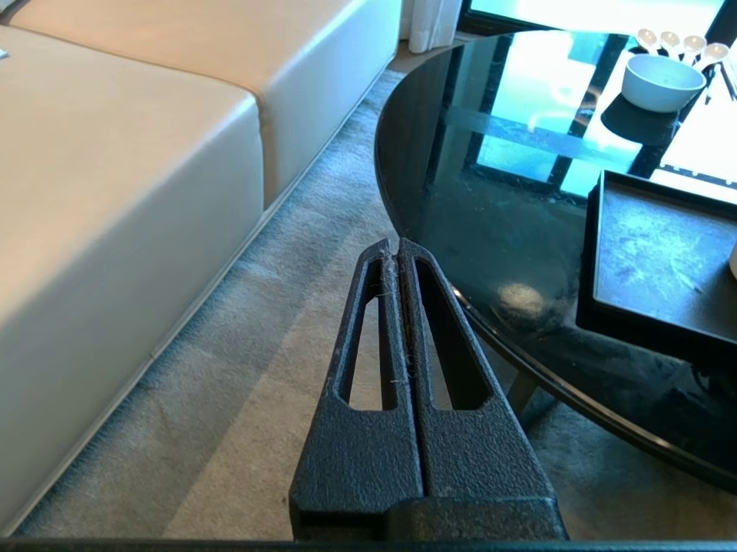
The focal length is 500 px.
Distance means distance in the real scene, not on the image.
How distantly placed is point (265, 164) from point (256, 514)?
0.609 metres

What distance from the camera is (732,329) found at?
49.9cm

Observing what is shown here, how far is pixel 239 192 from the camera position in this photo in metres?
0.884

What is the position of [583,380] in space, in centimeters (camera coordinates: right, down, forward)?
(18.8, 9.3, 44.8)

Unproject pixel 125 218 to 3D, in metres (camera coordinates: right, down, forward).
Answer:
(-0.291, -0.069, 0.591)

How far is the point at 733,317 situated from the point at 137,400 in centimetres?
86.8

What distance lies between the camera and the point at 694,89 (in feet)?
2.579

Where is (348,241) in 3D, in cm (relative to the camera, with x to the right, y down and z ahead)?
(-5.0, -7.9, 119.6)

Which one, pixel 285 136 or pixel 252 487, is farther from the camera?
pixel 285 136

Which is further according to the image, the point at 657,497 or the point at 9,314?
the point at 657,497

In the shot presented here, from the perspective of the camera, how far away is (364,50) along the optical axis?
131.1cm

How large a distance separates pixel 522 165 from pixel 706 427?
385 millimetres

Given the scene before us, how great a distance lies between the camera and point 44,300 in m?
0.506

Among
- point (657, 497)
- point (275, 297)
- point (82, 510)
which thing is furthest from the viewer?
point (275, 297)

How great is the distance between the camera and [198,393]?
89.1 centimetres

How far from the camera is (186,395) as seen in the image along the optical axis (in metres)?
0.886

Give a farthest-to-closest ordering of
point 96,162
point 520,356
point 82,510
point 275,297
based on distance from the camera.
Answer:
point 275,297 → point 82,510 → point 96,162 → point 520,356

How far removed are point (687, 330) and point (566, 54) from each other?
680mm

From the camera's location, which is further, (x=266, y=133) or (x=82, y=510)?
(x=266, y=133)

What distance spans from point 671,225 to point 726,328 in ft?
0.498

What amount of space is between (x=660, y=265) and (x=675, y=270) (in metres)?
0.015

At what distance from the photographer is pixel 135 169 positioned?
25.10 inches

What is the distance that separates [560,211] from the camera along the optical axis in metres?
0.619
